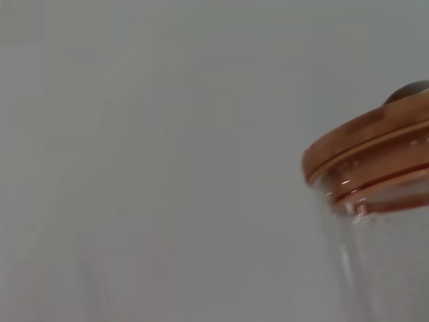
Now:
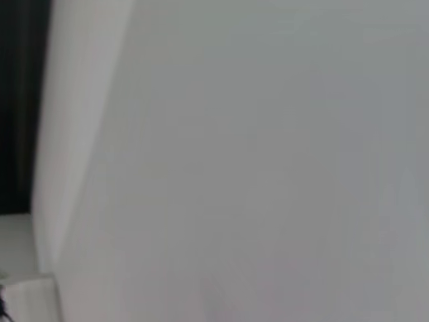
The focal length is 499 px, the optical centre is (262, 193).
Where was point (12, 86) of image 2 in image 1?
out of view
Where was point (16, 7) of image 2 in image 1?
out of view
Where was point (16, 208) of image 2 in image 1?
out of view
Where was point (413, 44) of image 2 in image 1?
out of view
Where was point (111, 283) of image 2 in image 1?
out of view
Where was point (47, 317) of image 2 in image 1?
out of view
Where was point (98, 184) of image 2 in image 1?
out of view
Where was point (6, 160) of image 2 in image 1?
out of view
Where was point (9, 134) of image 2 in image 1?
out of view
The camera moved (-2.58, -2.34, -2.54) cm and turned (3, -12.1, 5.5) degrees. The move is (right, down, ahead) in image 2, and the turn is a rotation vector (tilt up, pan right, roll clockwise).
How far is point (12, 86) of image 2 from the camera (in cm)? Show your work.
In image 1: out of view, so can't triangulate
Depth by eye ~ 451.2 cm
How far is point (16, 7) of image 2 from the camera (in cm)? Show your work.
In image 1: out of view, so can't triangulate
Depth by eye ~ 360.6 cm
